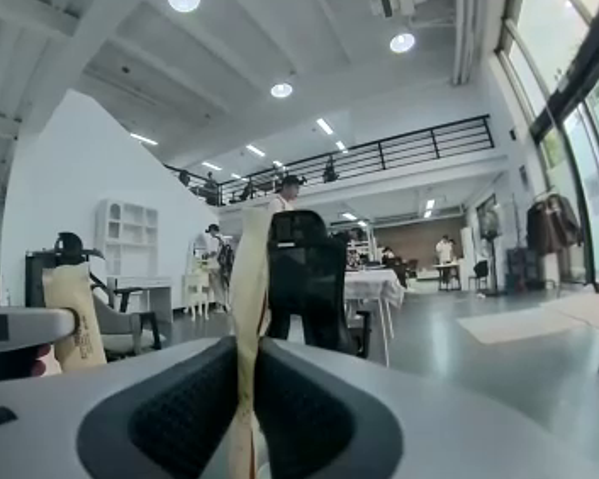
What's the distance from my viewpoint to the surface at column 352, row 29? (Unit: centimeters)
459.3 cm
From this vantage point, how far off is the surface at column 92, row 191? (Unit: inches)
109.9 in
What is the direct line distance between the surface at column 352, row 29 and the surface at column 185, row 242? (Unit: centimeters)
570.1 cm
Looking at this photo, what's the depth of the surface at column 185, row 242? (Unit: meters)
4.556 m
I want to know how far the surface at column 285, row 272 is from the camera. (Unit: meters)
1.253 m
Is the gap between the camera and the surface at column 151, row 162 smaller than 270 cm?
no
